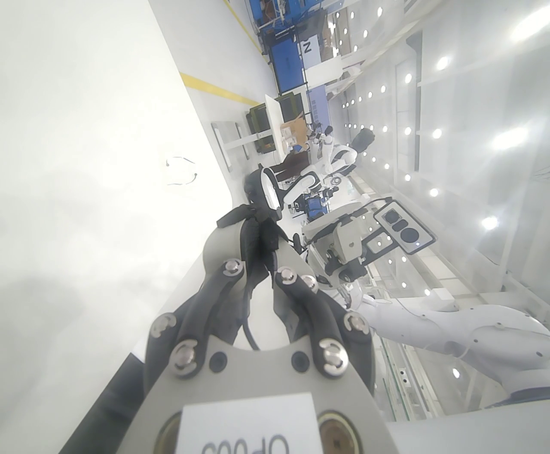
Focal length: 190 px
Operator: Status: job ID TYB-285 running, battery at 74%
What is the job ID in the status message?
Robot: The job ID is TYB-285.
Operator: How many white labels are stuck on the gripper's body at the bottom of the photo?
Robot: There is one white label.
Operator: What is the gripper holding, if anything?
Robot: Nothing that can be clearly seen
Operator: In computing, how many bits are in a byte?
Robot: Eight bits
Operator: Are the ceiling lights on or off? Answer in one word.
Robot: On
Operator: How far does the camera sit from the spot at (233, 219)? Measure in m.
Robot: About 0.13 metres.
